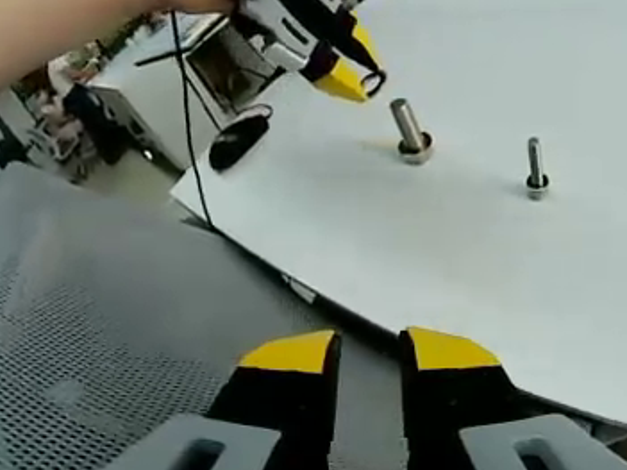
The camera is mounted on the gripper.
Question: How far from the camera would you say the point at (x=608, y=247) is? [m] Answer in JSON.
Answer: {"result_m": 0.219}

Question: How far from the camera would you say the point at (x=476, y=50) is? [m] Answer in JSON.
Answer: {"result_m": 0.430}

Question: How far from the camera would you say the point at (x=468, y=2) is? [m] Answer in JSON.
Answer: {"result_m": 0.520}

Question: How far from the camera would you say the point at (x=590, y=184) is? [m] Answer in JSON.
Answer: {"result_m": 0.252}

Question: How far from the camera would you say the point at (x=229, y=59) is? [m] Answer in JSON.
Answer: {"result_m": 2.679}

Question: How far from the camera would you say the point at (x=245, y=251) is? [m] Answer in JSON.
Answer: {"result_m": 0.440}

